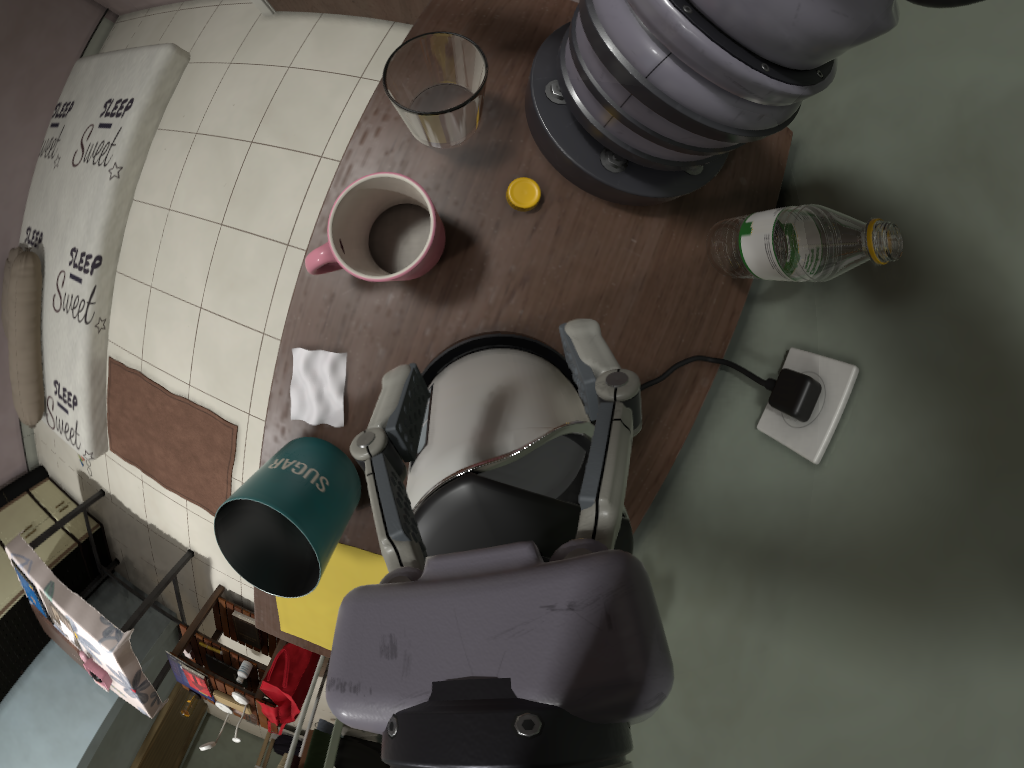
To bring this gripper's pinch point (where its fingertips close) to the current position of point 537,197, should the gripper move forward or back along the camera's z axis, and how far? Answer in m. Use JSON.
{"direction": "forward", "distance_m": 0.195}

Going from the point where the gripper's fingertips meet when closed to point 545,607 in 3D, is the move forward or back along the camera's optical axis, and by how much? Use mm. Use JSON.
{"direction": "back", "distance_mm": 80}

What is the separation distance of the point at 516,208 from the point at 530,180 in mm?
29

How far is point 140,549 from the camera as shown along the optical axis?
4.199ft

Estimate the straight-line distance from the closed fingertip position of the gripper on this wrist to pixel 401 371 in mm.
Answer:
32

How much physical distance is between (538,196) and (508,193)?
2.7cm

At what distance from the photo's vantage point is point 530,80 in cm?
26.6

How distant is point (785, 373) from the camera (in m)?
0.269

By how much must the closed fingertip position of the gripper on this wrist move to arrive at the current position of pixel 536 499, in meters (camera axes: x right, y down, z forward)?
(0.017, 0.052, 0.038)

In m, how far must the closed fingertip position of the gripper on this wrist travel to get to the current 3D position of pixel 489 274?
0.244

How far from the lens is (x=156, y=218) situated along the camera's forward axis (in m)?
0.942

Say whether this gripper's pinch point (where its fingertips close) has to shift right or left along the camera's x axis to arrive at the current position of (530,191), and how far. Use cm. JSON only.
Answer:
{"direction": "right", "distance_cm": 2.3}

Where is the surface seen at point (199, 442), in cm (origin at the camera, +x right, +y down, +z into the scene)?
(-121.0, 22.6, 116.5)

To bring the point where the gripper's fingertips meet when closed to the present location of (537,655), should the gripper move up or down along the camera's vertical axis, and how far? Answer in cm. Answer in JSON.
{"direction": "down", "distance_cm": 3.7}

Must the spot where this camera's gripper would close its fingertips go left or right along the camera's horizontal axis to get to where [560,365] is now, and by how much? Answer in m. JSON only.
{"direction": "right", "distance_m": 0.051}

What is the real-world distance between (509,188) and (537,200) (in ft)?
0.090

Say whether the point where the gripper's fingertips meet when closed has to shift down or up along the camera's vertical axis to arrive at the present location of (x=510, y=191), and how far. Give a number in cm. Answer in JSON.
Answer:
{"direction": "up", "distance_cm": 17.1}

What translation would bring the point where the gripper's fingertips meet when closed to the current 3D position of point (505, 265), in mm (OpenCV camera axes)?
(1, -108, 221)

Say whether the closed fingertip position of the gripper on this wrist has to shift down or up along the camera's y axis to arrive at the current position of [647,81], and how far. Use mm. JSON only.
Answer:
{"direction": "up", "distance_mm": 168}

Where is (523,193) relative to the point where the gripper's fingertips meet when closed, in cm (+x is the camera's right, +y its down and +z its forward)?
(1.7, -17.0, 19.3)
